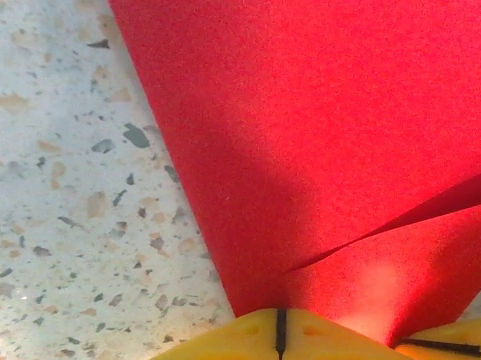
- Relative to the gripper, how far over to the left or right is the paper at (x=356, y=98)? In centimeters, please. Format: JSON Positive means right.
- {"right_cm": 1.5}
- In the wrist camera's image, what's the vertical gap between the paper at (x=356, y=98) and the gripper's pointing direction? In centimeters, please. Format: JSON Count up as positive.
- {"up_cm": 5.3}
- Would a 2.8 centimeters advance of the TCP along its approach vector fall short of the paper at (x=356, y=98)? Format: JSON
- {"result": false}
